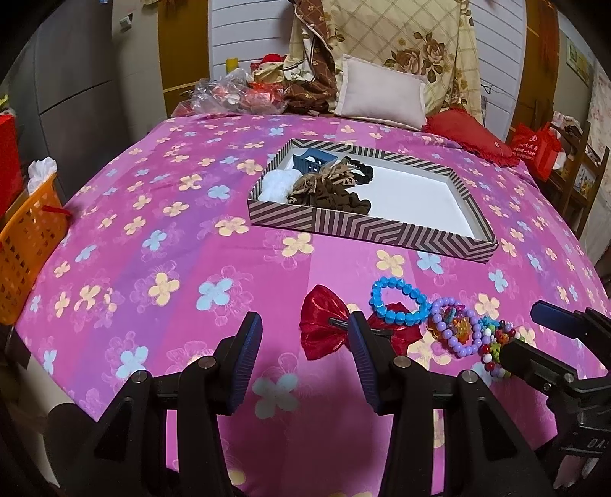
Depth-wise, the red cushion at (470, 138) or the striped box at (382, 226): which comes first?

The striped box.

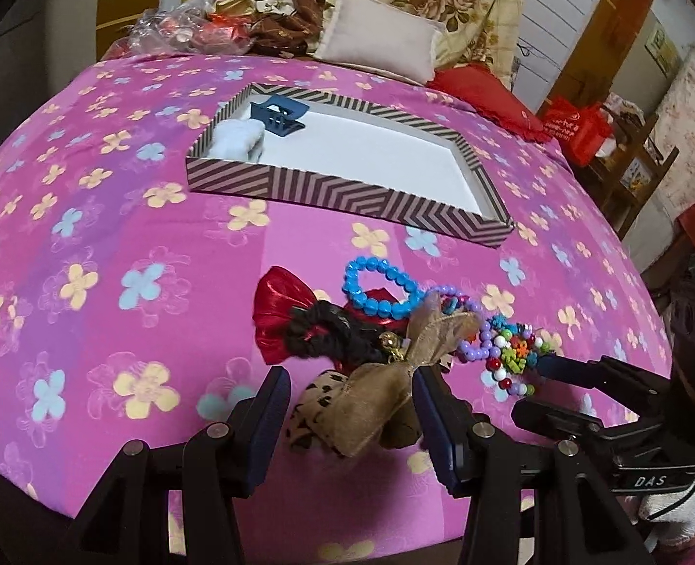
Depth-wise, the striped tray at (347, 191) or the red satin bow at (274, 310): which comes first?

The red satin bow.

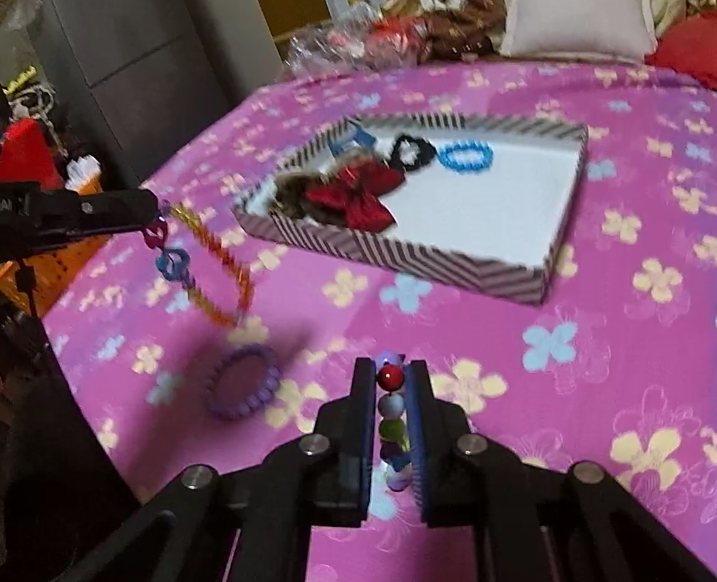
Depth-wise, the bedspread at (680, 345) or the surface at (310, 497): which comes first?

The surface at (310, 497).

